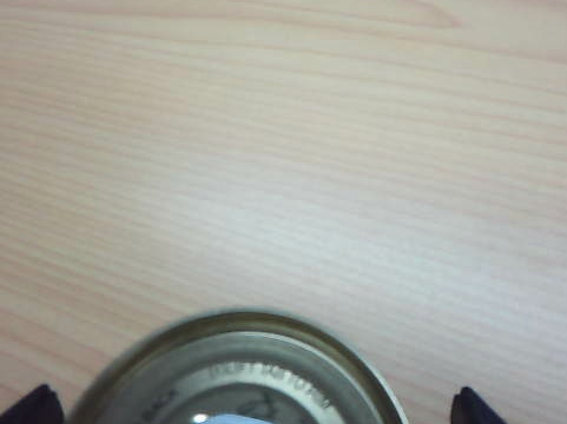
1. Out of the point at (152, 151) and the point at (199, 383), which is closer in?
The nearer to the camera, of the point at (152, 151) and the point at (199, 383), is the point at (199, 383).
2. Estimate depth: the point at (534, 110).
The distance from the camera to the point at (534, 110) is 17.2 centimeters.
3. Tell me how far it is between the point at (199, 383) and the point at (344, 54).
The point at (199, 383) and the point at (344, 54) are 14.1 centimeters apart.
4. Give me the depth of the point at (0, 174).
The point at (0, 174) appears at a camera distance of 17.1 centimeters.
5. What's the distance to the point at (295, 92) from the camera position?
The point at (295, 92) sits 18.4 centimeters from the camera.
6. From the camera's point of view, is the point at (343, 167) or the point at (344, 54) farther away?
In terms of distance to the camera, between the point at (344, 54) and the point at (343, 167) the larger belongs to the point at (344, 54).
